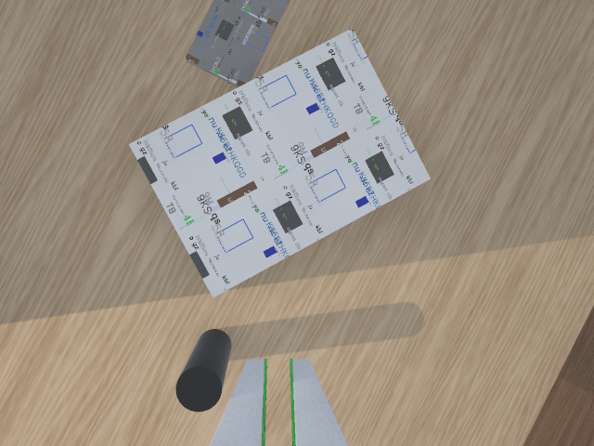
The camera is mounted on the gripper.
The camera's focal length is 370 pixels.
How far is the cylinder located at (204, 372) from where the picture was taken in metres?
Around 0.223 m.

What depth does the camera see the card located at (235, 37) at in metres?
Around 0.297 m.

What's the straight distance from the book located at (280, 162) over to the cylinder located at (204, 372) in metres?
Around 0.154 m.

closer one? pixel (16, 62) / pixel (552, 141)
Pixel (16, 62).

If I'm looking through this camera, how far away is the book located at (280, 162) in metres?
Around 0.281 m.

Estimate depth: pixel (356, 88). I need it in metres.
Around 0.286 m.

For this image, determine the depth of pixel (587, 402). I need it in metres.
Around 1.069 m.

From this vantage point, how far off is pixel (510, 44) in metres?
Around 0.321 m.

